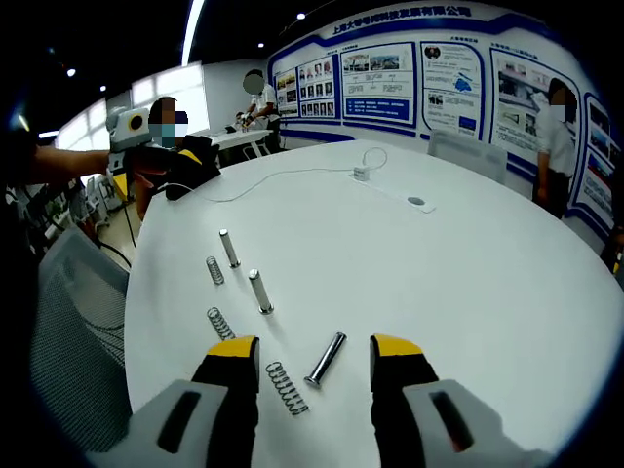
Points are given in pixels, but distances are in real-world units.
how far the spot at x=275, y=142 from the spot at x=347, y=70 Answer: 1.45 m
Which one is less deep in the scene, the spot at x=339, y=125 or the spot at x=235, y=89? Answer: the spot at x=339, y=125
Based on this photo, what's the distance between the spot at x=369, y=70 and the spot at x=235, y=89? Answer: 3.13 m
Tell me: the spot at x=402, y=97 or the spot at x=275, y=142, which is nearer the camera? Answer: the spot at x=402, y=97
